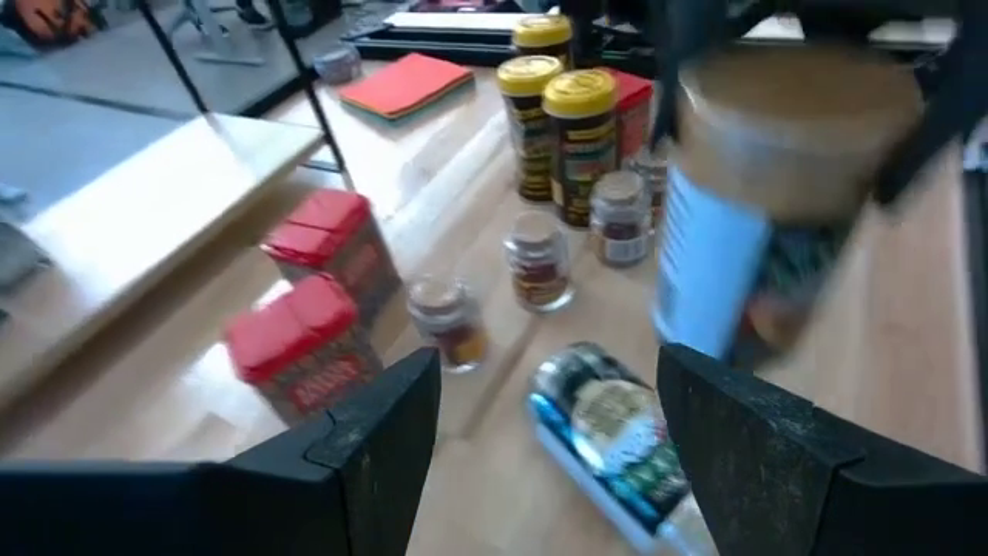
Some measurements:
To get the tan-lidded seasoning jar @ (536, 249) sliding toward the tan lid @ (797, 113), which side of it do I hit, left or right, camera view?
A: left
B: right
A

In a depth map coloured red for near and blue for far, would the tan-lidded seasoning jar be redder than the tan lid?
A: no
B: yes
A

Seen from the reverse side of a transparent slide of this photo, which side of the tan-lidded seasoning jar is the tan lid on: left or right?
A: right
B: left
B

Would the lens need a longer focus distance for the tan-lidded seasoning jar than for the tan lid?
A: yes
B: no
A

